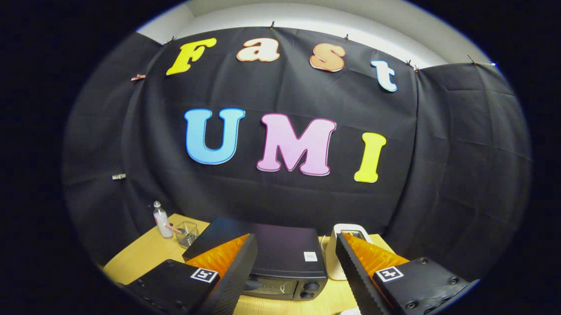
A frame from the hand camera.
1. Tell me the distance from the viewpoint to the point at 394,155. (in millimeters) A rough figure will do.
794 mm
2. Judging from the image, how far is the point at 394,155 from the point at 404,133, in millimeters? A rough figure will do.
186 mm
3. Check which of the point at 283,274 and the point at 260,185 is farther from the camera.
the point at 260,185
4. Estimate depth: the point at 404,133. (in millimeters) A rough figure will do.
788 mm
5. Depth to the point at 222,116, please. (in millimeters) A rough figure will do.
776 mm
